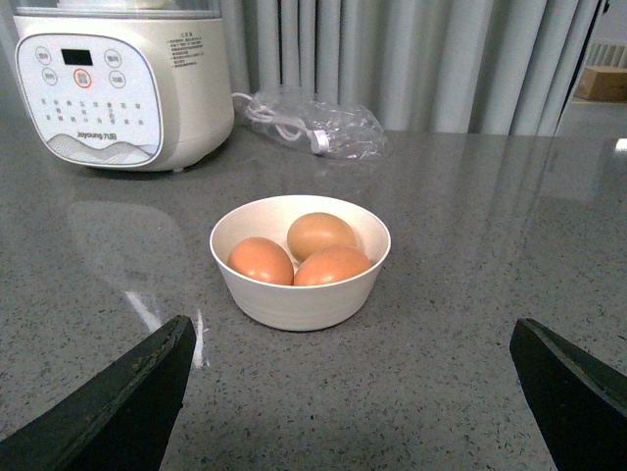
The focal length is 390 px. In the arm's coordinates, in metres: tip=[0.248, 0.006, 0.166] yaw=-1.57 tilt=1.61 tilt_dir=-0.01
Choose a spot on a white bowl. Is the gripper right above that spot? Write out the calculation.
White bowl: pixel (288, 308)
Where the gripper would land: below the image
Error right in the image ≈ -0.024 m
Error up in the image ≈ 0.103 m
Image right, in the arm's axes = (cos(yaw), sin(yaw)) = (cos(-1.57), sin(-1.57)) = (0.001, -1.000)
Image up, in the arm's axes = (-sin(yaw), cos(yaw)) = (1.000, 0.001)
Move = error right * image right + error up * image up = -0.024 * (0.001, -1.000) + 0.103 * (1.000, 0.001) = (0.103, 0.024) m
Target = tip + move = (0.248, 0.006) + (0.103, 0.024) = (0.351, 0.030) m
Length of the move = sqrt(0.103^2 + 0.024^2) = 0.106 m
Lined up (within 0.02 m)? 0.106 >= 0.02, so no
